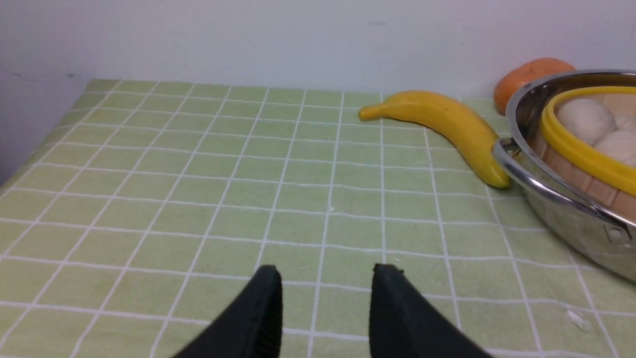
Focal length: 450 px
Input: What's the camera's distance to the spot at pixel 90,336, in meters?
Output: 0.278 meters.
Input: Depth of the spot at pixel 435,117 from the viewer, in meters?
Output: 0.461 meters.
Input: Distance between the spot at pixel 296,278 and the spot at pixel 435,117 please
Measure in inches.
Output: 9.3 inches.
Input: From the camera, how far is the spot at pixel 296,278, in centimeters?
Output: 31.7 centimeters.
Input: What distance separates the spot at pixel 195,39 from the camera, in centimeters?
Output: 52.6 centimeters.
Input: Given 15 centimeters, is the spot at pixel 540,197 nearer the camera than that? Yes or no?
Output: No.
